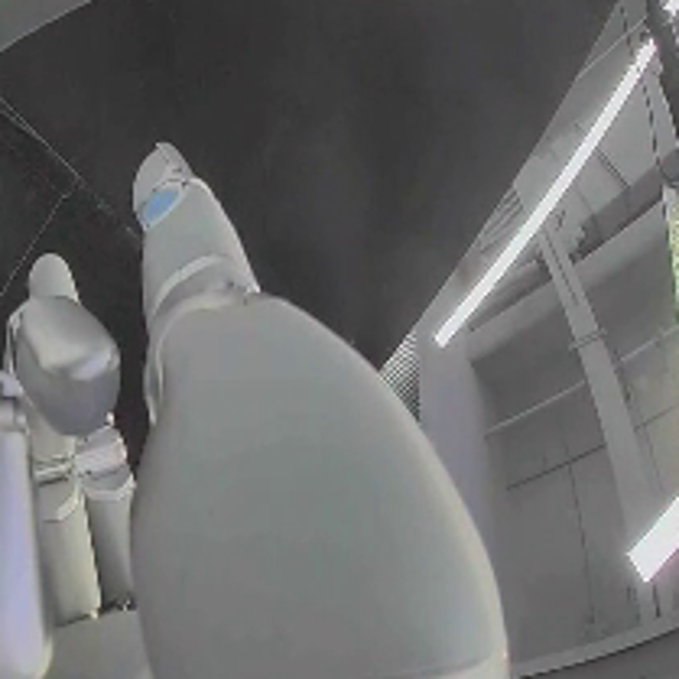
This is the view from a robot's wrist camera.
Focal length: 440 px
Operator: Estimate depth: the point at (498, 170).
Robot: 1340 mm
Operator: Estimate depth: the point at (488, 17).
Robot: 1102 mm
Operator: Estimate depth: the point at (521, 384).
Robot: 3041 mm
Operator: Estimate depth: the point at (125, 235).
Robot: 973 mm
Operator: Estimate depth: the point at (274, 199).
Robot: 1149 mm
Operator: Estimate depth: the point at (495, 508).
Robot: 2812 mm
